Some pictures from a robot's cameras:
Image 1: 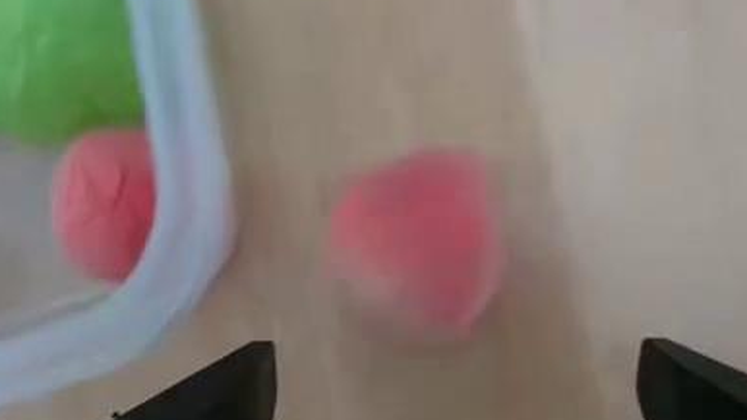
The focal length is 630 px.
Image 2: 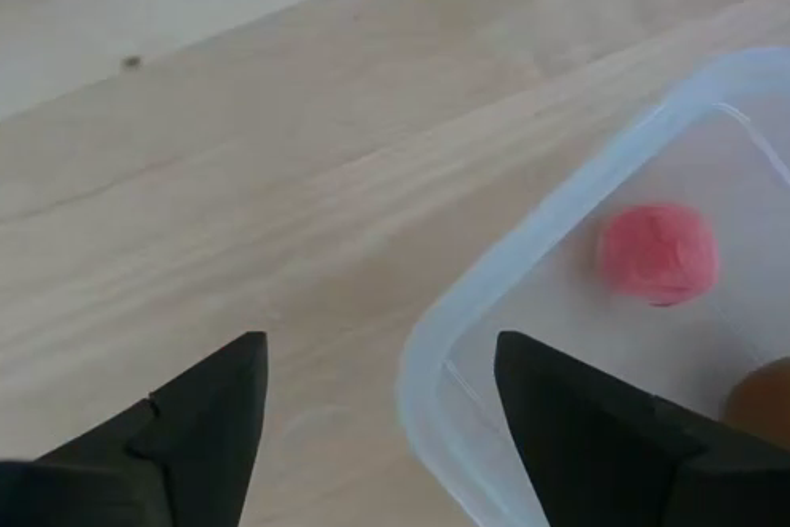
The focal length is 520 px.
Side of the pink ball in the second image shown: right.
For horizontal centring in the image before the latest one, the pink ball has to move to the right.
